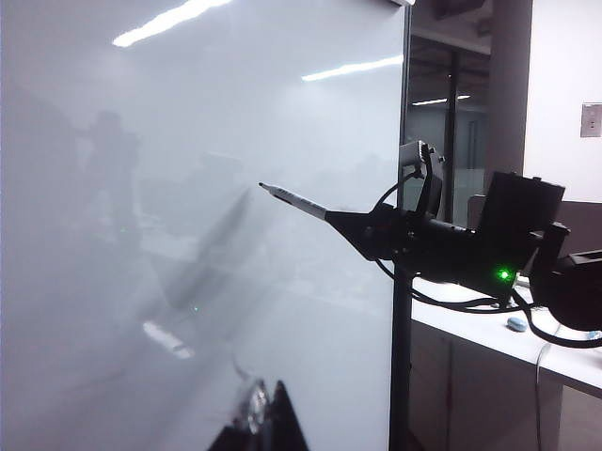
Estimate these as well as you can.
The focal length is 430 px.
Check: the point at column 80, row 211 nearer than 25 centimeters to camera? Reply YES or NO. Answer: NO
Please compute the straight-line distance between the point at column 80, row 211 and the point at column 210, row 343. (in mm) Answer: 224 millimeters
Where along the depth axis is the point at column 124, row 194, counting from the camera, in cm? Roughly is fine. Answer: 45 centimeters
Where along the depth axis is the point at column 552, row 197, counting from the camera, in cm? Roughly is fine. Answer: 37 centimeters
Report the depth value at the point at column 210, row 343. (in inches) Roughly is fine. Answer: 21 inches
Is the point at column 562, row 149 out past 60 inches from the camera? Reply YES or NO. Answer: YES
